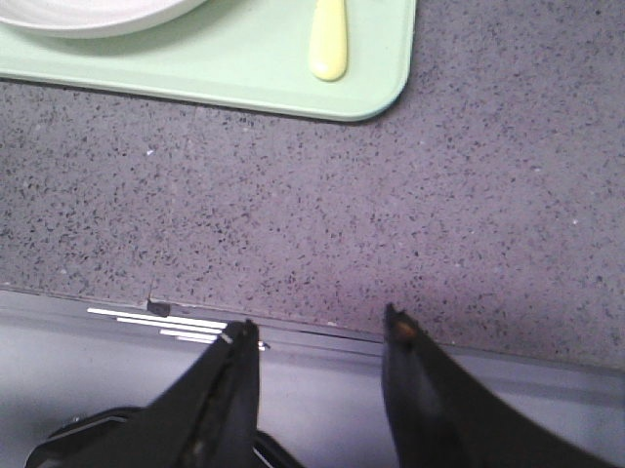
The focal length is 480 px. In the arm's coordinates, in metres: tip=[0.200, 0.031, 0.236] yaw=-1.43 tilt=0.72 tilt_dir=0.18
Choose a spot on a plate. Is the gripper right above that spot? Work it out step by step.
Plate: pixel (62, 19)
Where the gripper would land: (330, 380)
Error right in the picture ≈ -0.160 m
Error up in the picture ≈ 0.218 m
Picture right, in the arm's axes = (cos(yaw), sin(yaw)) = (cos(-1.43), sin(-1.43)) = (0.140, -0.990)
Picture up, in the arm's axes = (-sin(yaw), cos(yaw)) = (0.990, 0.140)
Move = error right · picture right + error up · picture up = -0.160 · (0.140, -0.990) + 0.218 · (0.990, 0.140) = (0.193, 0.189) m
New position = tip + move = (0.200, 0.031) + (0.193, 0.189) = (0.393, 0.220) m
Length of the move = √(0.193² + 0.189²) = 0.270 m
Lined up (within 0.02 m)? 0.270 ≥ 0.02, so no
